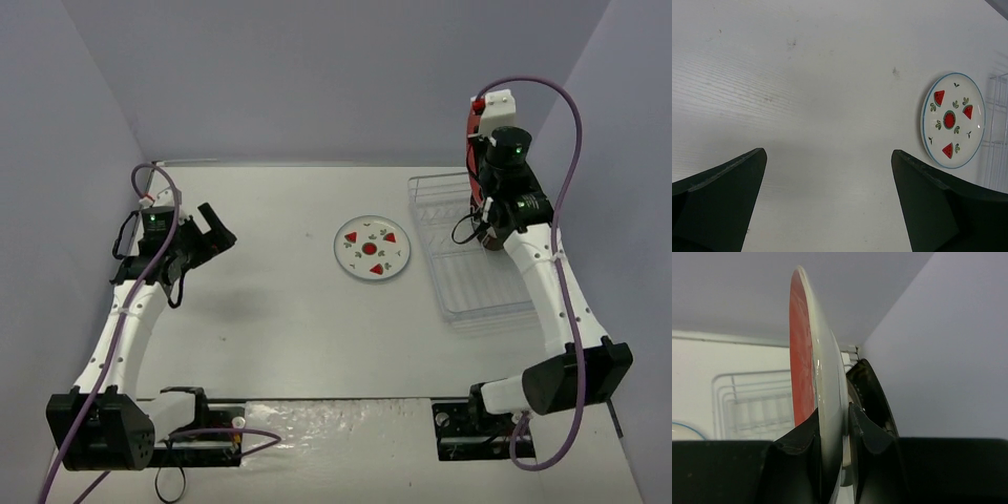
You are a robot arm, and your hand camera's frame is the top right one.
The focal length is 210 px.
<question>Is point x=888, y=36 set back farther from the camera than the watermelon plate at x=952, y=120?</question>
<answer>no</answer>
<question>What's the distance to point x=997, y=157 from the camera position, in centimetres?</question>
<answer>Somewhere near 56.7 cm.</answer>
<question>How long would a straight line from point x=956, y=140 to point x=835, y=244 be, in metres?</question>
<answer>That's roughly 0.338 m.</answer>
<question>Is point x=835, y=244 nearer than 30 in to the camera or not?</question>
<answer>yes</answer>
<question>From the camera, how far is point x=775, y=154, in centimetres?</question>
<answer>Approximately 30.2 cm.</answer>
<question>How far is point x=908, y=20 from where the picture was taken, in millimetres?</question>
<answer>Roughly 403 mm.</answer>
